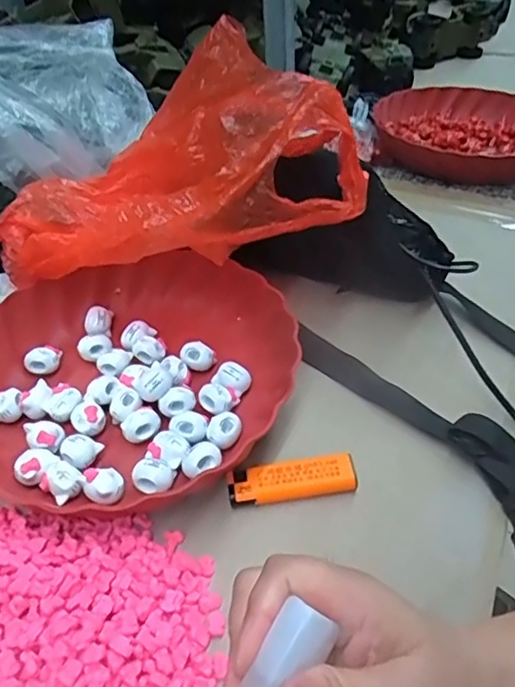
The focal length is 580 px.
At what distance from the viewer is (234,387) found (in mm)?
421

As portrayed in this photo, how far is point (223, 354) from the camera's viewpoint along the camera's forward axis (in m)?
0.47

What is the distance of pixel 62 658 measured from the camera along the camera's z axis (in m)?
0.28

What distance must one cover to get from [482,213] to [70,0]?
594 mm

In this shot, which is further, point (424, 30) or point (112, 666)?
point (424, 30)

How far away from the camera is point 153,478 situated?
36.5 cm

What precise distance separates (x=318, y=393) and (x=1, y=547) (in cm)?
23.4

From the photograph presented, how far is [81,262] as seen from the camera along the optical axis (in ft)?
1.46

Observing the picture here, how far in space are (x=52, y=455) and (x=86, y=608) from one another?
0.12 meters

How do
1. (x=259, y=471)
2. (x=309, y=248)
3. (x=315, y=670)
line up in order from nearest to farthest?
(x=315, y=670) < (x=259, y=471) < (x=309, y=248)

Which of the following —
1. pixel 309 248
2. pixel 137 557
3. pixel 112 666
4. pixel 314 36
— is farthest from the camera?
pixel 314 36

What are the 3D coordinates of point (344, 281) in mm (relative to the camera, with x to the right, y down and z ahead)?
(80, -58, 533)

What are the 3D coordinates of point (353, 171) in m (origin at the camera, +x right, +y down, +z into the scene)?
(0.071, -0.127, 0.424)

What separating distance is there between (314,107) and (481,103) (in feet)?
1.73

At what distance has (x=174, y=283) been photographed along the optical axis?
49.7 cm

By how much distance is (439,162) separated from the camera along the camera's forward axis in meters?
0.68

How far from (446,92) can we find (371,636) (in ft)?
2.62

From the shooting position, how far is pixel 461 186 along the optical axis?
2.276ft

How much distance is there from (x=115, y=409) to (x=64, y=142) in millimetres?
274

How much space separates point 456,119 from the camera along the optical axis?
2.655 ft

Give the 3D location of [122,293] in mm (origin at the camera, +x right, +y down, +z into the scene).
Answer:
(-119, -44, 510)

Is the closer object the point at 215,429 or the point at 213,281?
the point at 215,429

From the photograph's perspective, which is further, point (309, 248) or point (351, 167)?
point (309, 248)
